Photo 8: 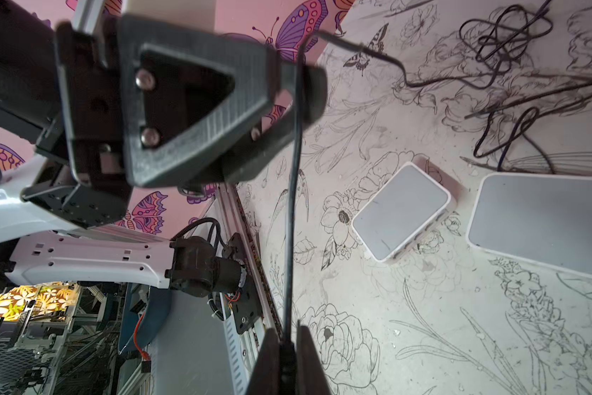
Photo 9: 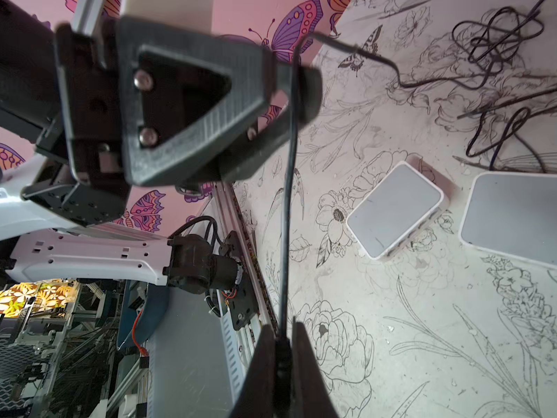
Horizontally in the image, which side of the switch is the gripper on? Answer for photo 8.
left

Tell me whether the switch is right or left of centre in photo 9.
right

